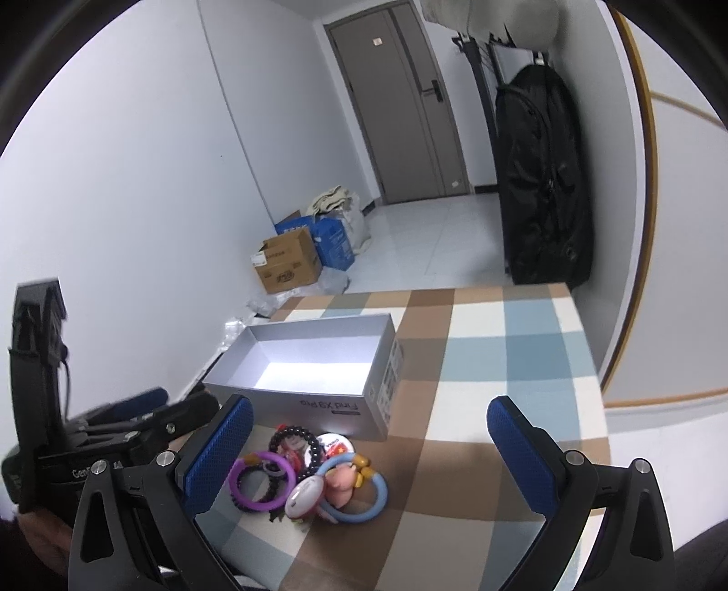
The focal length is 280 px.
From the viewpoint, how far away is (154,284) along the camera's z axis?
2.643ft

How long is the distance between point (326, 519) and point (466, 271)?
46.58 inches

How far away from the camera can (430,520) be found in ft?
0.486

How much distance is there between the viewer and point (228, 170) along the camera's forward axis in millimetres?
1067

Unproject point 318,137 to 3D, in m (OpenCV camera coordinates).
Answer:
(-0.383, -1.292, 1.710)

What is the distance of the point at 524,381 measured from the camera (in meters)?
0.216

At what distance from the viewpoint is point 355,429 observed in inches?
8.27

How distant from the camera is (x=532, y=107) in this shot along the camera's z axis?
0.925 ft

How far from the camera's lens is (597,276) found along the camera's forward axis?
0.377 m

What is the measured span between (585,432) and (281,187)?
1.652m

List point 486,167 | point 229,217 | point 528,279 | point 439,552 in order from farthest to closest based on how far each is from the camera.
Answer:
point 486,167, point 229,217, point 528,279, point 439,552

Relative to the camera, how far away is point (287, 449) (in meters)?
0.212

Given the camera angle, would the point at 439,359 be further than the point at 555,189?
No

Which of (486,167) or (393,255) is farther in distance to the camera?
(486,167)

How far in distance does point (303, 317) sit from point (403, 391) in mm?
223

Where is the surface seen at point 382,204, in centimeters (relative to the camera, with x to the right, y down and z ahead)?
(10.3, -106.8, 255.1)

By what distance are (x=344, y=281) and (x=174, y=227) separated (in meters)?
0.821

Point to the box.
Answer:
[318,387]
